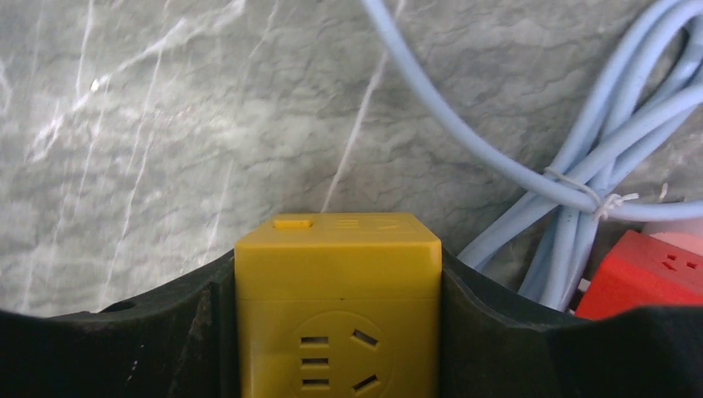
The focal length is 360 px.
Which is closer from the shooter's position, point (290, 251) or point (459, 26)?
point (290, 251)

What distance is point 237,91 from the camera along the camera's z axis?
0.465 feet

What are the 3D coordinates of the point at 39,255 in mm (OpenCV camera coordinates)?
(-131, 24, 147)

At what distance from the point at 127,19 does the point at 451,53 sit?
125 mm

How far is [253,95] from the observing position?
0.143 meters

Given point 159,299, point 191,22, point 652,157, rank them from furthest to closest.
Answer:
point 652,157
point 191,22
point 159,299

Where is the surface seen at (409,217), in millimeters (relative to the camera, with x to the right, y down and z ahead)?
(21, 8, 145)

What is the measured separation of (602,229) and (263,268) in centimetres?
16.6

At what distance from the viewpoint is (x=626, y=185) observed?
17.4 centimetres

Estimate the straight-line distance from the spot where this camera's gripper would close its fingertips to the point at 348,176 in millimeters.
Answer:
28

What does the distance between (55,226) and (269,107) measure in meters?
0.100

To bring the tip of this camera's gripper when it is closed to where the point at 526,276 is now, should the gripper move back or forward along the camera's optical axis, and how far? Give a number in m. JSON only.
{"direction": "forward", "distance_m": 0.023}

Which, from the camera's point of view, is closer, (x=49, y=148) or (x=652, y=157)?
(x=49, y=148)

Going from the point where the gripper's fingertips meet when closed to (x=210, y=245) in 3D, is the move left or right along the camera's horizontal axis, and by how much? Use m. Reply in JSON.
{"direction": "left", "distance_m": 0.058}

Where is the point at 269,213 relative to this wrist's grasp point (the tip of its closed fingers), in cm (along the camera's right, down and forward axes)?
(-3.2, -1.2, 0.5)

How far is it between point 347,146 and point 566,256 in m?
0.101

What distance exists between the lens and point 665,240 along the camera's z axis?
16.2 centimetres

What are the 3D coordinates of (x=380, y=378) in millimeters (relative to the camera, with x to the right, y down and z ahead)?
(6, 48, 95)

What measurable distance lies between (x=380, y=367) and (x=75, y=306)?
0.461 ft

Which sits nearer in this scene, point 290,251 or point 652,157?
point 290,251

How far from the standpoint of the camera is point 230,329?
0.097 m

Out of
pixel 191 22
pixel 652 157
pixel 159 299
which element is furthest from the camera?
pixel 652 157

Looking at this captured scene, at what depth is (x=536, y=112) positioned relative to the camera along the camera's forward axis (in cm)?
15.9

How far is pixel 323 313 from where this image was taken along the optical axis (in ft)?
0.308

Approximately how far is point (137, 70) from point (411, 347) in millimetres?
138

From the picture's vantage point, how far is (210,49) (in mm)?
137

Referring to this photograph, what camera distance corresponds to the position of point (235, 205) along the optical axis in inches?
5.98
